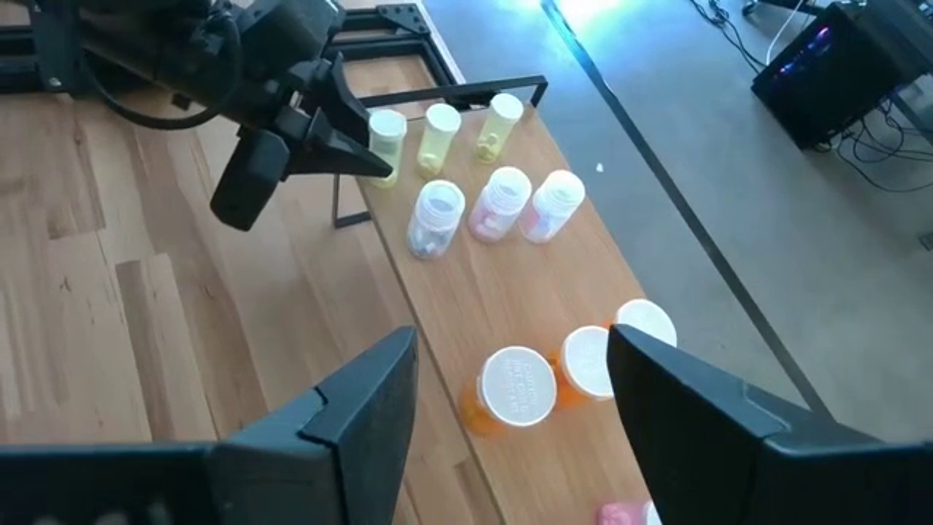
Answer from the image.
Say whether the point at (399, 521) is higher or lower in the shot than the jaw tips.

Lower

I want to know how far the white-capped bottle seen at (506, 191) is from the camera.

341 mm

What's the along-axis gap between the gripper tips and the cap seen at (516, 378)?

133 mm

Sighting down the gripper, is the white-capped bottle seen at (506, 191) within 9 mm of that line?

No

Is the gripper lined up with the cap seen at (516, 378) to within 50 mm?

No

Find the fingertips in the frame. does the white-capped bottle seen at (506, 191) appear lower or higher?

Higher

